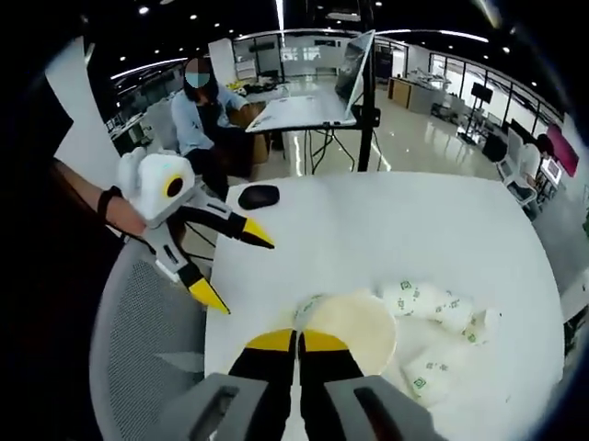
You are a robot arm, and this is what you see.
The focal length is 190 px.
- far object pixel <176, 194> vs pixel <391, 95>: Pixel <391, 95>.
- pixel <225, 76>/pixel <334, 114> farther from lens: Pixel <225, 76>.
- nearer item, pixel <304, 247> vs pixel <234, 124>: Pixel <304, 247>.
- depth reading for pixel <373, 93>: 40.5 centimetres.
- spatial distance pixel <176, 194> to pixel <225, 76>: 528.9 centimetres.
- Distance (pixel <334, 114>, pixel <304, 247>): 33.4 centimetres.
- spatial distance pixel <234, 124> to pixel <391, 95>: 424.8 centimetres.
